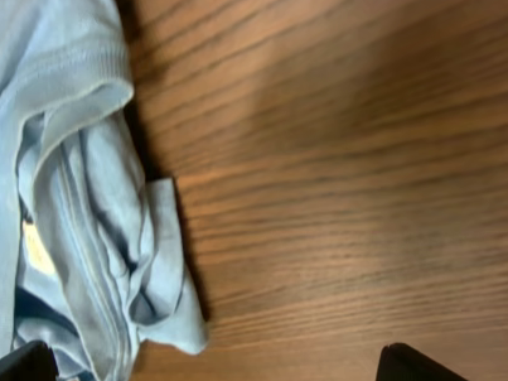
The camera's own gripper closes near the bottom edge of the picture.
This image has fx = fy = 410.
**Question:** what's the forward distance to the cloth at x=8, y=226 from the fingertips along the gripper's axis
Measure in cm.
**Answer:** 10.7 cm

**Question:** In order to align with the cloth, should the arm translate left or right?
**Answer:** left

